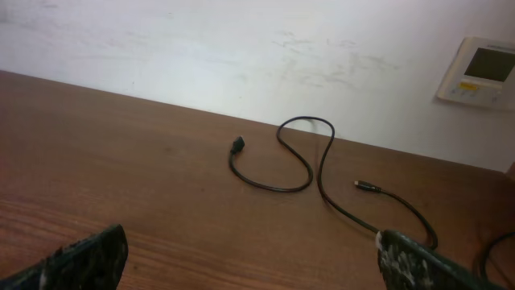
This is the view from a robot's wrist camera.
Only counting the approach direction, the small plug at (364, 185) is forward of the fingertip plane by 0.314 meters.
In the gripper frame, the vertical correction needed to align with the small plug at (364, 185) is 0.183 meters down.
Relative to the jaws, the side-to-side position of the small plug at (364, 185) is 0.188 meters to the right.
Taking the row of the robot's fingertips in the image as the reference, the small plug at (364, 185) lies above it.
